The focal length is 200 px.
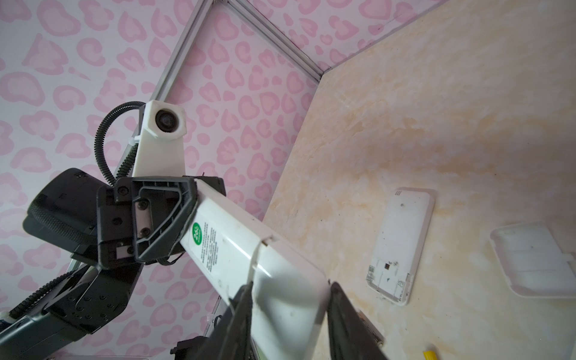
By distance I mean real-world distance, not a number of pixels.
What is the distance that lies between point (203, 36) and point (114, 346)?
0.88 m

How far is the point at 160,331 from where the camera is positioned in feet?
2.04

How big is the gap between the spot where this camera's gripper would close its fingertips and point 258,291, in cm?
1.4

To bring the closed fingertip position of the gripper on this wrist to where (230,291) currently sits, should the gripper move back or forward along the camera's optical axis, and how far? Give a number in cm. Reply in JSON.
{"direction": "forward", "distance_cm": 2.2}

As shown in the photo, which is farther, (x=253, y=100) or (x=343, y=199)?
(x=253, y=100)

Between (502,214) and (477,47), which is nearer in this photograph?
(502,214)

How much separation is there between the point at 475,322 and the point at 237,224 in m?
0.23

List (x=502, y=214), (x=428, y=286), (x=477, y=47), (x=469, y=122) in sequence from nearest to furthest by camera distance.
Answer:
(x=502, y=214), (x=428, y=286), (x=469, y=122), (x=477, y=47)

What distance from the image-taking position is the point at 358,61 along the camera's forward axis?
20.61 inches

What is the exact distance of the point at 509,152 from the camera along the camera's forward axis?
0.21m

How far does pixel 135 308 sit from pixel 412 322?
71.4 cm

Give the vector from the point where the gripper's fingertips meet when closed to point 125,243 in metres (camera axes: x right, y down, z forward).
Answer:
(-0.134, -0.001, 0.075)

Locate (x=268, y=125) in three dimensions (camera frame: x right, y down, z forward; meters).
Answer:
(-0.060, -0.181, 0.704)

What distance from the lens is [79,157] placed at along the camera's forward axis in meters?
0.51

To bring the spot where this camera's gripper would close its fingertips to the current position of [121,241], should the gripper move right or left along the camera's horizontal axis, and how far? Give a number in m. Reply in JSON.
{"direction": "left", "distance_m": 0.136}

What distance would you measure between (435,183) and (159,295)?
0.75 metres

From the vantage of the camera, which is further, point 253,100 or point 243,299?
point 253,100

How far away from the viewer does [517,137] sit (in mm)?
208

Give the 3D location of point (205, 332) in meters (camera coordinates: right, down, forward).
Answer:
(-0.266, 0.472, 0.667)

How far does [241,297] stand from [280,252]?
2.6 cm

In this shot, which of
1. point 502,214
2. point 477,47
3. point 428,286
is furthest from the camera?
point 477,47

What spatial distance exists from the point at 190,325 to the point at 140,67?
0.74m

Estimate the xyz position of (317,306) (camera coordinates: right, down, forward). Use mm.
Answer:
(13, 49, 83)

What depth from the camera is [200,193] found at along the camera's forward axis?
0.14m

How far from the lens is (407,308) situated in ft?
0.75

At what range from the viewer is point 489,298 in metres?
0.18

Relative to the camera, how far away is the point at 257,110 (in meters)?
0.68
